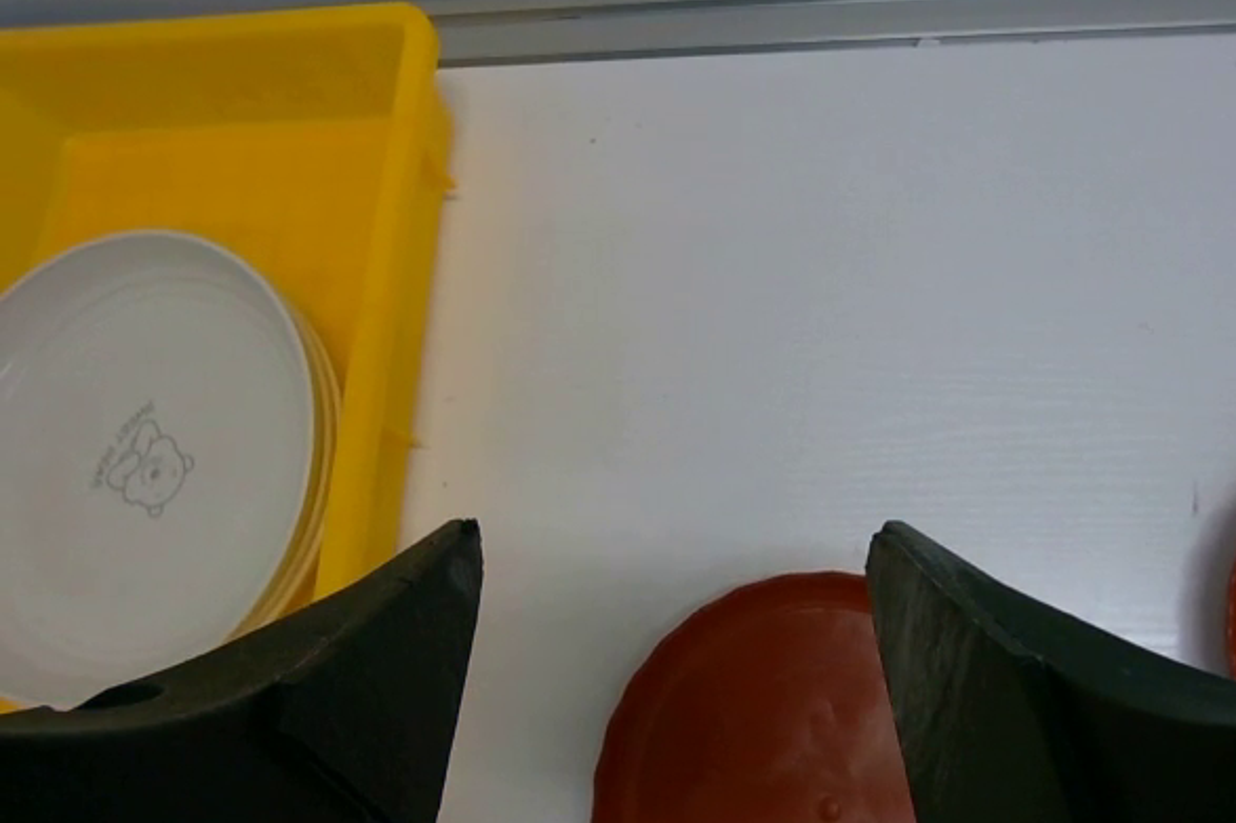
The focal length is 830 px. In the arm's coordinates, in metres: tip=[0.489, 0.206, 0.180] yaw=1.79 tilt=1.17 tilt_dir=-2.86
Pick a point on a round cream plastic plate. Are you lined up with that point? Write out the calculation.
Round cream plastic plate: at (156, 388)
Going straight down, the gripper lands at: (754, 619)
Error right in the image ≈ -0.261 m
Error up in the image ≈ 0.102 m
Image right, in the arm's axes = (cos(yaw), sin(yaw)) = (cos(1.79), sin(1.79)) = (-0.217, 0.976)
Image up, in the arm's axes = (-sin(yaw), cos(yaw)) = (-0.976, -0.217)
Move = error right × image right + error up × image up = -0.261 × (-0.217, 0.976) + 0.102 × (-0.976, -0.217) = (-0.043, -0.277) m
Target = tip + move = (0.489, 0.206) + (-0.043, -0.277) = (0.446, -0.071) m
Length of the move = √((-0.043)² + (-0.277)²) = 0.280 m
Lined up (within 0.02 m)? 0.280 ≥ 0.02, so no
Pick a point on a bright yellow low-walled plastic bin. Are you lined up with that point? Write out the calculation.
Bright yellow low-walled plastic bin: at (283, 135)
Going straight down, the gripper lands at: (754, 619)
Error right in the image ≈ -0.232 m
Error up in the image ≈ 0.244 m
Image right, in the arm's axes = (cos(yaw), sin(yaw)) = (cos(1.79), sin(1.79)) = (-0.217, 0.976)
Image up, in the arm's axes = (-sin(yaw), cos(yaw)) = (-0.976, -0.217)
Move = error right × image right + error up × image up = -0.232 × (-0.217, 0.976) + 0.244 × (-0.976, -0.217) = (-0.188, -0.279) m
Target = tip + move = (0.489, 0.206) + (-0.188, -0.279) = (0.301, -0.073) m
Length of the move = √((-0.188)² + (-0.279)²) = 0.336 m
Lined up (within 0.02 m)? 0.336 ≥ 0.02, so no
